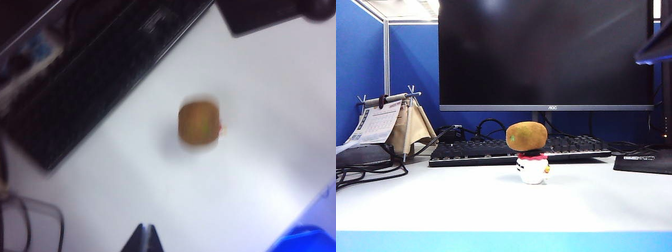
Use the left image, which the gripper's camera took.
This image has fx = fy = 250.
- Tell me if the kiwi at 199,122 is nearer to the camera than 0.18 meters. Answer yes or no.
= no
- Tell me if the surface at 16,142 is nearer to the camera than 0.55 meters. Answer yes or no.
= yes
- Tell me if the surface at 151,40 is nearer to the camera than 0.9 meters. Answer yes or no.
= yes
